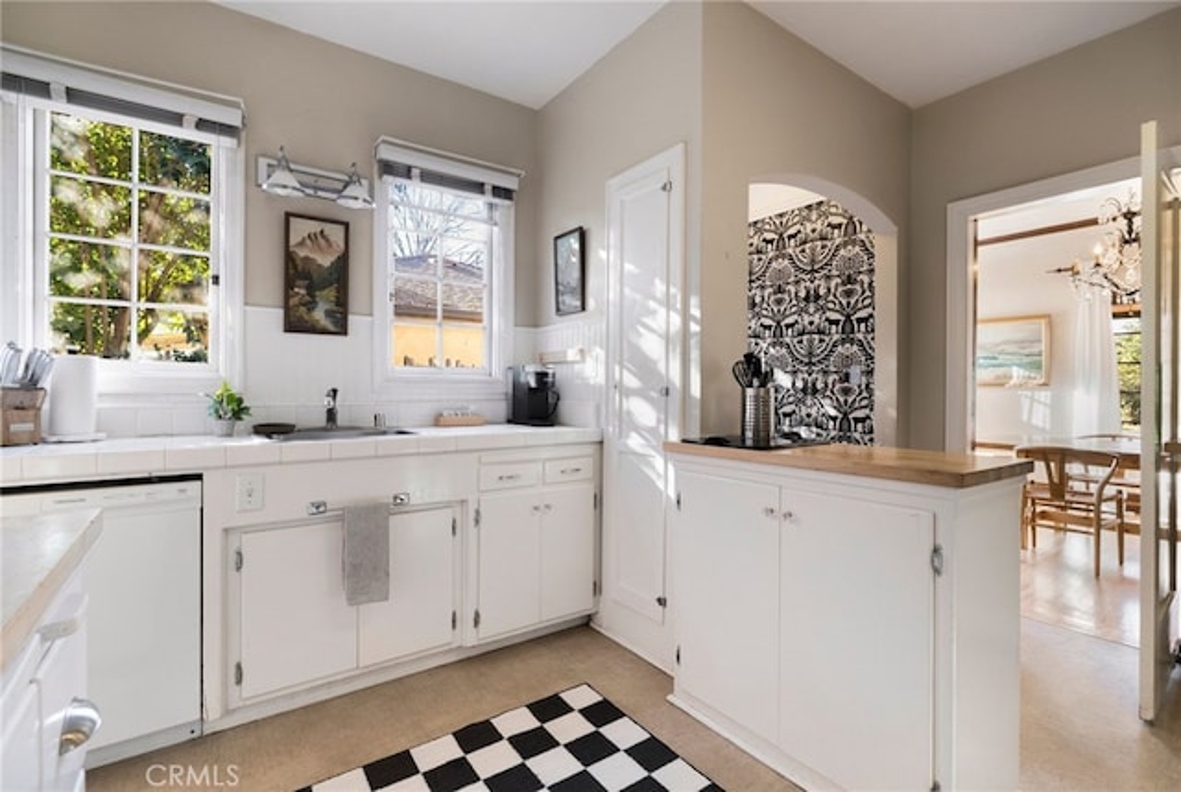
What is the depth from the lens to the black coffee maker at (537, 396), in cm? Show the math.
Edges: (534, 365), (534, 426)
True span parallel to the image plane ≈ 34.7 cm
Span in pixels = 426 − 365 = 61 px
Focal length ≈ 550 px
Depth = focal length × true span ÷ span in pixels = 550 × 34.7 ÷ 61 = 312.9 cm
